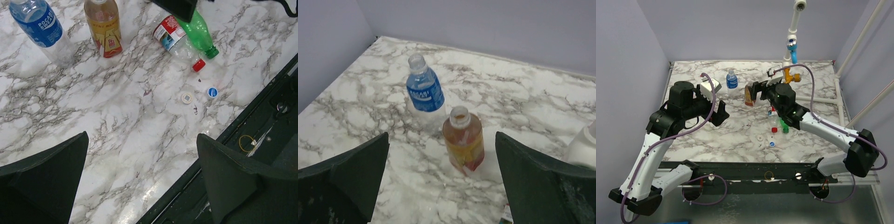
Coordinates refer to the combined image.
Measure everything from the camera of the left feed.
The depth of the red-white label @ (171, 35) is 44.8 centimeters.
The gripper's remaining advance to be level with the white cap @ (187, 98) is 25.5 centimeters.
The range from the camera to the small red screw cap @ (199, 64) is 45.7 centimeters.
Along the gripper's pointing direction, the bluish-white cap @ (212, 92) lies ahead of the fingertips by 26.8 centimeters.
Projected onto the approach axis, the distance from the fingertips to the all-green bottle @ (199, 28) comes to 39.0 centimeters.
